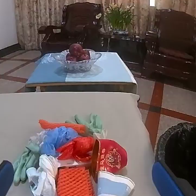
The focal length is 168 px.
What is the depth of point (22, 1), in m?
3.00
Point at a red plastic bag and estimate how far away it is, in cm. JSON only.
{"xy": [78, 149], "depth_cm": 37.9}
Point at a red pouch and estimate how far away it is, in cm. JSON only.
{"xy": [111, 157], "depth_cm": 38.2}
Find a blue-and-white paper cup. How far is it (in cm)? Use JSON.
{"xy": [114, 192], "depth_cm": 29.9}
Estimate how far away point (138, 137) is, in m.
0.49
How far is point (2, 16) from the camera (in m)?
2.98
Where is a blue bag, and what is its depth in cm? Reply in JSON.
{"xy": [59, 138], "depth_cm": 39.7}
